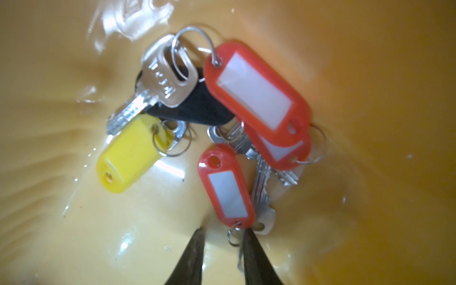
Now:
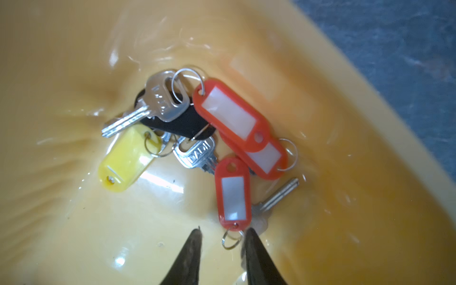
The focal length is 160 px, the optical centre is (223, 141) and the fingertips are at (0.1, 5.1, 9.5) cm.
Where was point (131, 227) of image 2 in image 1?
[135, 229]
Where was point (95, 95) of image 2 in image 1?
[85, 75]
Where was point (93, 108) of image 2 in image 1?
[84, 92]
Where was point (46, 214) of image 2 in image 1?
[38, 213]
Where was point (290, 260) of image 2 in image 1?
[316, 274]
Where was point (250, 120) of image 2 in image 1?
[283, 102]
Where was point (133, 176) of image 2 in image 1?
[134, 175]
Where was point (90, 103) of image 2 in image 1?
[80, 86]
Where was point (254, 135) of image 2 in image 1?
[287, 124]
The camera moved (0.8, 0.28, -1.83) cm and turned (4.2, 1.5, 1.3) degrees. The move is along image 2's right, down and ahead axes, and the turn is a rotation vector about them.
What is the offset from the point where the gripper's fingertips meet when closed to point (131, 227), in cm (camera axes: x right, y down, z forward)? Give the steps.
Match in image 1: (135, 229)
Lens distortion: small
Without the rotation = (135, 229) rotated by (-4.2, -1.5, -1.3) degrees = (128, 249)
Shift in y = 249 - 227 = 22 px
Pixels from centre = 249 - 141 = 108 px
Depth = (focal length × move down - pixels from centre × move ahead) / shift = (160 × 0.28 - 108 × (-1.83)) / 22 = (44.8 - (-197.64)) / 22 = 242.44 / 22 = 11.0 cm
Right of the camera ≈ -6.3 cm
Down from the camera ≈ 5.5 cm
From the fingertips = (right, down, depth) - fingertips = (-6.3, 5.5, 11.0) - (0.1, 5.1, 9.5) = (-6.4, 0.4, 1.5) cm
Would closing now pinch that exact spot? no
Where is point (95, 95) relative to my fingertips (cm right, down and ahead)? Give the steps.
Match in image 1: (85, 75)
Lens distortion: small
Without the rotation = (85, 75) rotated by (-4.2, -1.5, -1.3) degrees = (80, 90)
Shift in x = 80 - 95 = -15 px
Pixels from centre = 80 - 223 = -143 px
Depth = (focal length × move right - pixels from centre × move ahead) / shift = (160 × 0.8 - (-143) × (-1.83)) / (-15) = (128 - 261.69) / (-15) = -133.69 / (-15) = 8.9 cm
Right of the camera ≈ -7.2 cm
Down from the camera ≈ -2.4 cm
From the fingertips = (right, down, depth) - fingertips = (-7.2, -2.4, 8.9) - (0.1, 5.1, 9.5) = (-7.3, -7.5, -0.6) cm
Would closing now pinch that exact spot? no
